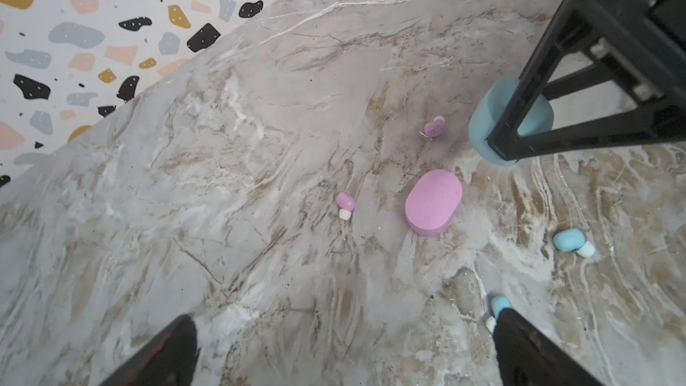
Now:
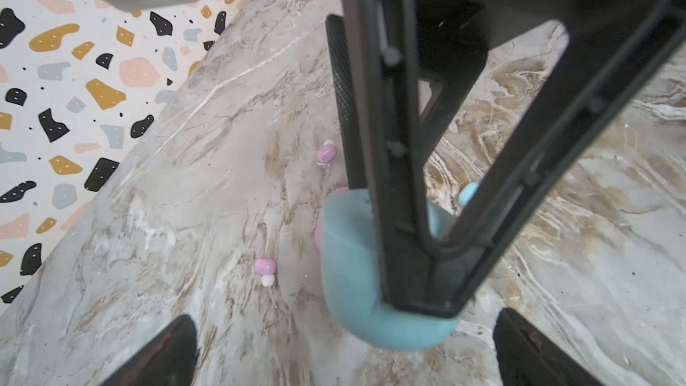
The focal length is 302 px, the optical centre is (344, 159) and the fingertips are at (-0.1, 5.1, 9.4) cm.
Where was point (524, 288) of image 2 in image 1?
[585, 342]
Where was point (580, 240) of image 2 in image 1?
[659, 331]
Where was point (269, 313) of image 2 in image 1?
[337, 241]
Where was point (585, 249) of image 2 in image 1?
[661, 341]
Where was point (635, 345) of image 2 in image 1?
out of view
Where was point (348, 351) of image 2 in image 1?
[400, 308]
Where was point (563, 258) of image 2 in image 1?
[635, 337]
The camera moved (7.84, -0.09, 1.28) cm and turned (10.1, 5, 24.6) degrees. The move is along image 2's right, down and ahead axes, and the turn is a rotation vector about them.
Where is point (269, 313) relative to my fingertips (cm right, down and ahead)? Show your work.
Match in image 1: (337, 241)
Lens distortion: small
Corrected for the turn = (337, 241) rotated by (-10.1, -5, -24.6) degrees = (359, 301)
Parallax in x = 359 - 269 = 90 px
Pixels from centre = 359 - 344 = 15 px
Depth = (focal length * move right - pixels from centre * move ahead) / parallax = (302 * 7.84 - 15 * 1.28) / 90 = (2367.68 - 19.2) / 90 = 2348.48 / 90 = 26.1 cm
Right of the camera: about -6.5 cm
Down from the camera: about 12.4 cm
Offset = (right, down, depth) - fingertips = (-6.5, 12.4, 26.1) - (-0.1, 5.1, 9.4) = (-6.4, 7.3, 16.7) cm
Is that point where the fingertips would close? no
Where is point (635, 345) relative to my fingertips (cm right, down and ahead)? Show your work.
Match in image 1: out of view, so can't triangulate
Depth: about 17.0 cm
Right of the camera: about 16.5 cm
Down from the camera: about 9.7 cm
Offset = (right, down, depth) - fingertips = (16.5, 9.7, 17.0) - (-0.1, 5.1, 9.4) = (16.6, 4.6, 7.6) cm
Is that point where the fingertips would close? no
